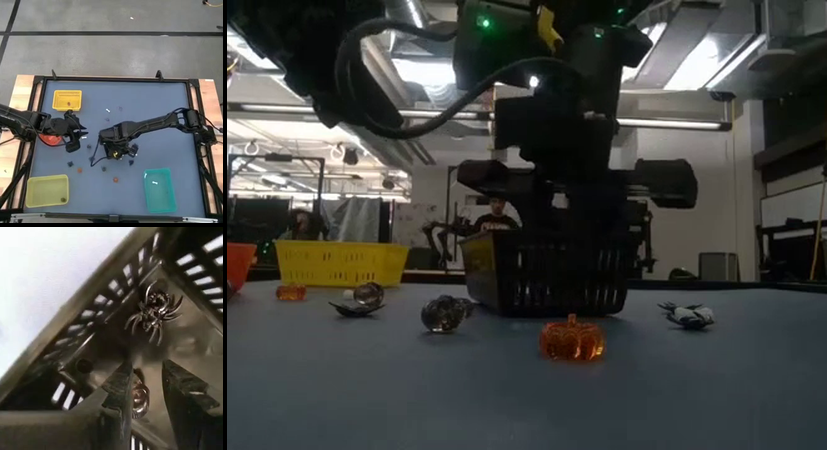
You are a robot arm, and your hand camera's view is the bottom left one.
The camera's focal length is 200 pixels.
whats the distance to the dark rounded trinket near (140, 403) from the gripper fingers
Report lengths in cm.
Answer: 2.3 cm
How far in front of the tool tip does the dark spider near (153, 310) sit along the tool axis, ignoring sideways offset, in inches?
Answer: 0.4 in
